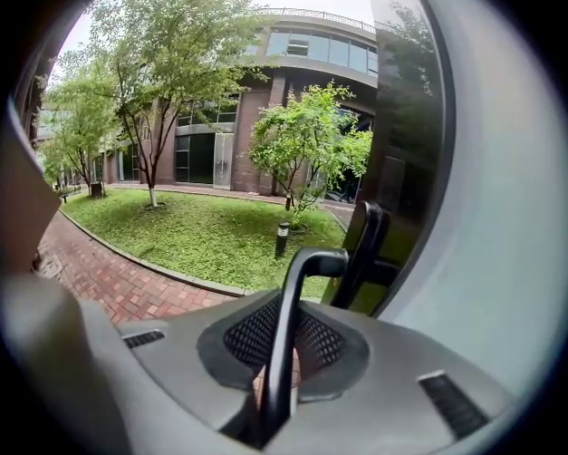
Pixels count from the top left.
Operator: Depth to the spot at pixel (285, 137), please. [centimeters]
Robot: Depth: 183.8 cm.
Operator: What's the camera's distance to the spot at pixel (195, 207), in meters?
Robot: Its depth is about 3.309 m.
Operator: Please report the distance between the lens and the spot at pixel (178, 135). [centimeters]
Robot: It's about 482.4 cm away.
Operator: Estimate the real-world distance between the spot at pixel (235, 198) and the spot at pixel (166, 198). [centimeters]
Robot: It comes to 246.6 cm.
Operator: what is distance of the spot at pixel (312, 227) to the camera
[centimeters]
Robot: I'd say 304.2 cm.
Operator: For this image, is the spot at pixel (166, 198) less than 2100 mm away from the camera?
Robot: Nope
